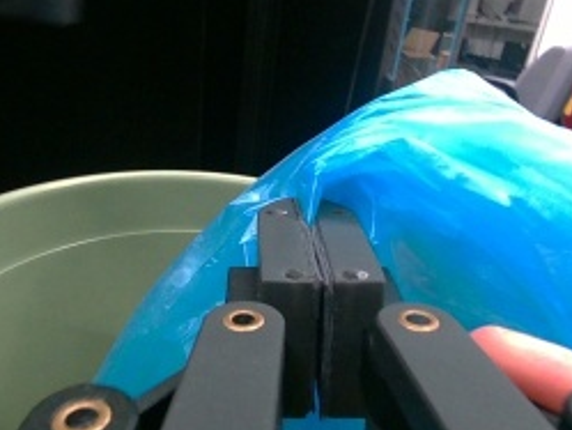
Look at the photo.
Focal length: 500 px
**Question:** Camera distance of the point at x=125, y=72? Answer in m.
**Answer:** It's roughly 1.278m from the lens.

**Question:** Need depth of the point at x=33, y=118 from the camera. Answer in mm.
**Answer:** 1136mm.

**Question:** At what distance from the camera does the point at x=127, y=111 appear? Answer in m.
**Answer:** It's about 1.329m away.

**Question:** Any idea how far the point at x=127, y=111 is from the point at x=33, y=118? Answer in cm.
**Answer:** It comes to 25.8cm.

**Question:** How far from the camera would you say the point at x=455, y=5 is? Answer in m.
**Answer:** About 1.771m from the camera.

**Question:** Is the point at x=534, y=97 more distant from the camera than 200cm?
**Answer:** yes

